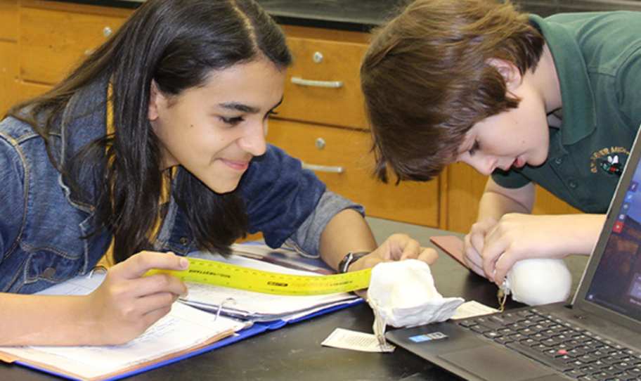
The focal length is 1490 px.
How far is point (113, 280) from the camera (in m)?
1.542
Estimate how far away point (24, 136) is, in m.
1.710
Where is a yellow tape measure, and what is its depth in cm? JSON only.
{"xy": [268, 279], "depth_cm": 171.7}
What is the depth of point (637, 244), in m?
1.562
